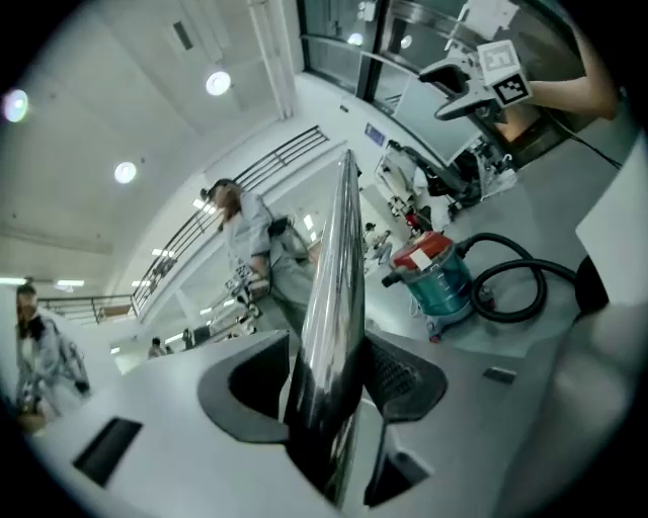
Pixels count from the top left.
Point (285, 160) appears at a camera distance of 10.7 ft.
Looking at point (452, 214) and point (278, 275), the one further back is point (452, 214).
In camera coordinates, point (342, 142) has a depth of 9.9 ft.
